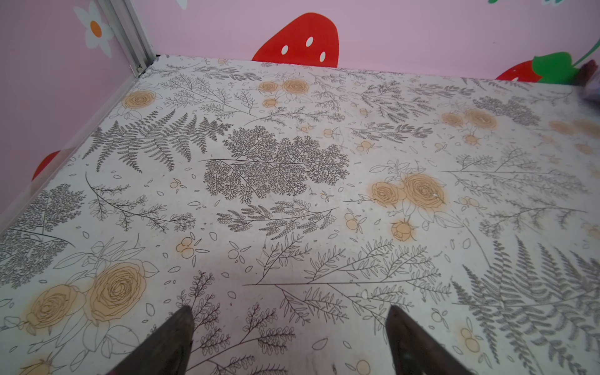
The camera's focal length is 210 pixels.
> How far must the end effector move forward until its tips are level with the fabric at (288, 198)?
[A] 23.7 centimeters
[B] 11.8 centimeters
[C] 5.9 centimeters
[B]
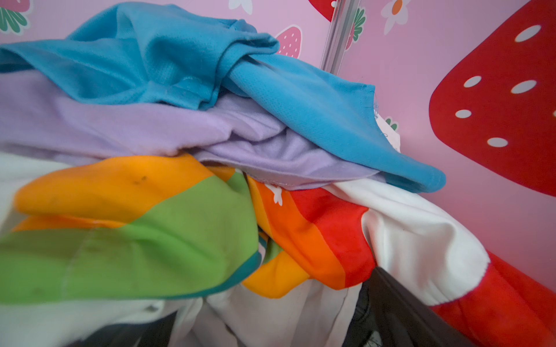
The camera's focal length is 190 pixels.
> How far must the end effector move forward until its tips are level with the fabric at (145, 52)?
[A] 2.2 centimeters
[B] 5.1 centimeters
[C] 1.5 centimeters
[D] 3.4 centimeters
[B]
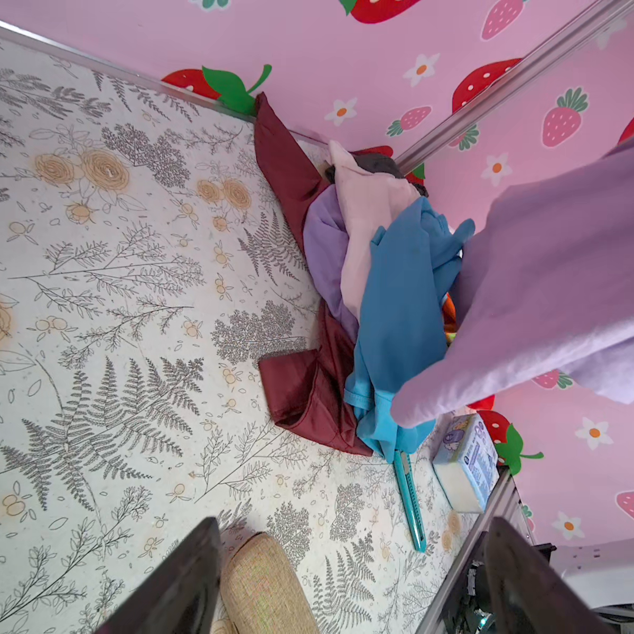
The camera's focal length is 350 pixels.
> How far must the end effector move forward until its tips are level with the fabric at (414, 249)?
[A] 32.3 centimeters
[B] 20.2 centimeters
[A]
